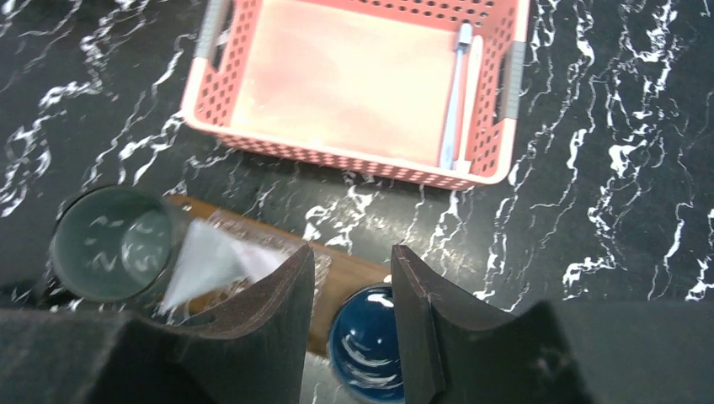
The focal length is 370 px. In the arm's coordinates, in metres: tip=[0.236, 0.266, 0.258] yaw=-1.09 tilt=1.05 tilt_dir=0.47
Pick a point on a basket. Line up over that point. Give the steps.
Basket: pixel (354, 160)
Where the gripper would land: (342, 262)
Offset right in the image ≈ 0.011 m
Offset up in the image ≈ 0.095 m
Image right, in the arm's axes = (cos(yaw), sin(yaw)) = (cos(-1.09), sin(-1.09)) = (0.462, -0.887)
Image up, in the arm's axes = (-sin(yaw), cos(yaw)) = (0.887, 0.462)
Move = offset right × image right + offset up × image up = 0.011 × (0.462, -0.887) + 0.095 × (0.887, 0.462) = (0.089, 0.034) m
Goal = tip + move = (0.236, 0.266) + (0.089, 0.034) = (0.325, 0.300) m
Length of the move = √(0.089² + 0.034²) = 0.095 m
Lined up to begin with (within 0.02 m)? 0.095 ≥ 0.02, so no
